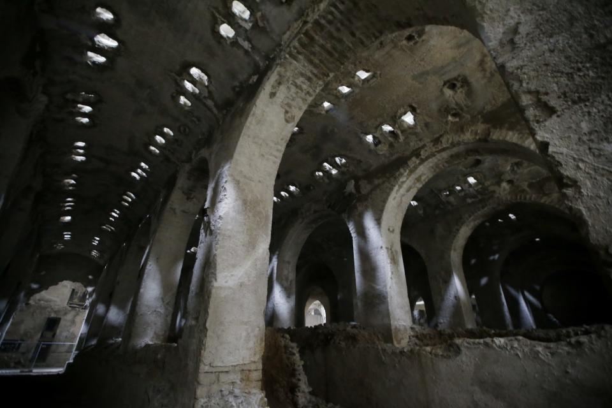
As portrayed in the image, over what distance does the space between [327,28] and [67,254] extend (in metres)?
21.3

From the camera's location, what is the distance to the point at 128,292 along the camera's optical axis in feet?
31.0

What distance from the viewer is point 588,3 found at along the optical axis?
1.52 m

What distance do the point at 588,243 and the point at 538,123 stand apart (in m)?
0.68

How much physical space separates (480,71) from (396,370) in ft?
17.6

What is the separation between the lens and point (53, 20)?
4.35 meters

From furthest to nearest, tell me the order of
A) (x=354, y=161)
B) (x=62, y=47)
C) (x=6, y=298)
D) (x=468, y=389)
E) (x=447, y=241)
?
(x=6, y=298)
(x=447, y=241)
(x=354, y=161)
(x=62, y=47)
(x=468, y=389)

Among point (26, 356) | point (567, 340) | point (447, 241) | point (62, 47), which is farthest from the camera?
point (26, 356)

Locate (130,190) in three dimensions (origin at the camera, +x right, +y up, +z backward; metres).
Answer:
(-5.94, 0.44, -9.72)

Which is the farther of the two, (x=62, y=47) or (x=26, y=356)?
(x=26, y=356)

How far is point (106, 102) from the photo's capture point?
613 cm

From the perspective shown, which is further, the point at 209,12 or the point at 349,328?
the point at 349,328

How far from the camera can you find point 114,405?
562 cm

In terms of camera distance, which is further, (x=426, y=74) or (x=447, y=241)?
(x=447, y=241)

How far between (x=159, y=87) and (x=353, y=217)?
5433mm

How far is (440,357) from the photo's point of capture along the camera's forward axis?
390 centimetres

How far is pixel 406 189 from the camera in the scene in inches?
294

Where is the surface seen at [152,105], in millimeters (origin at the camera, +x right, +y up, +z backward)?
(-3222, 2070, -6043)

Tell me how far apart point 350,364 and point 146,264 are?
4891 millimetres

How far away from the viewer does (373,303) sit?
6543 millimetres

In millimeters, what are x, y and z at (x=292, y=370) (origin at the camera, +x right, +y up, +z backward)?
(-215, -2611, -4504)

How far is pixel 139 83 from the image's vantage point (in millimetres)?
5508

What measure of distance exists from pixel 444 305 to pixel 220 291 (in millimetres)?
8017
